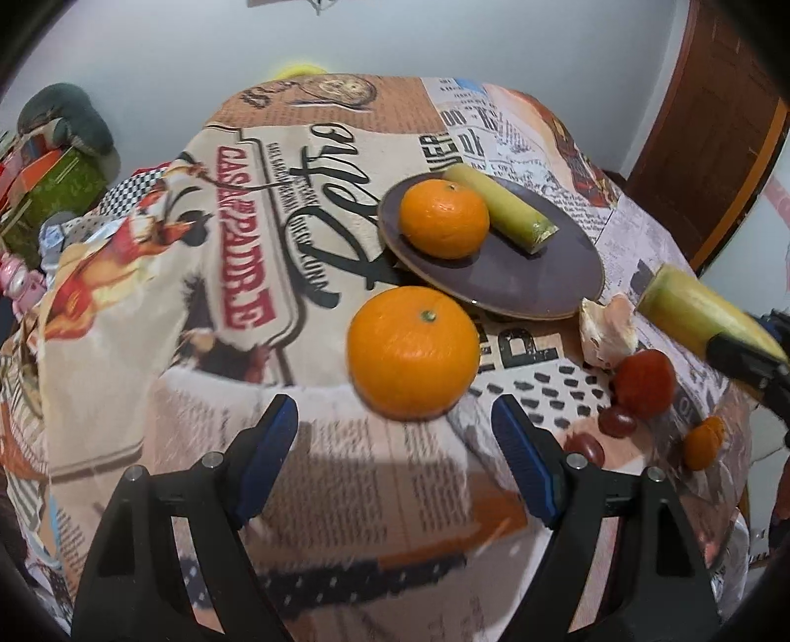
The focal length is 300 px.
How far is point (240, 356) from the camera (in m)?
0.162
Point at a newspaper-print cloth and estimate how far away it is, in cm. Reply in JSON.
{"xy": [223, 295], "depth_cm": 17.6}
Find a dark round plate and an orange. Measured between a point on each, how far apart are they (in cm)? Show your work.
Dark round plate: pixel (544, 286), depth ~ 21.1 cm
Orange: pixel (413, 346), depth ~ 12.9 cm
Offset across the image ~ 11.1 cm
Depth offset = 21.1 - 12.9 = 8.2 cm
Straight-line distance = sqrt(offset across the image**2 + depth offset**2) = sqrt(11.1**2 + 8.2**2) = 13.8 cm
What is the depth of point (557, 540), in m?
0.045
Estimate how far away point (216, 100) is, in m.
0.802
